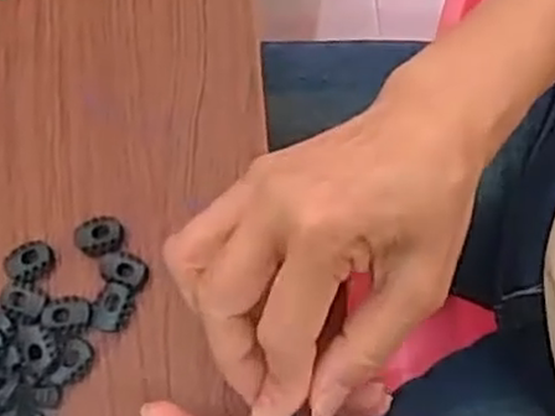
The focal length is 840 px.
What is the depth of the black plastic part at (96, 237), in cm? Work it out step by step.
Edge pixels: (74, 237), (125, 237)
True size ≈ 2.5 cm
Size in the image = 125 - 74 = 51 px
Distance from the camera = focal length * true size / size in the image = 840 * 2.5 / 51 = 41.2 cm
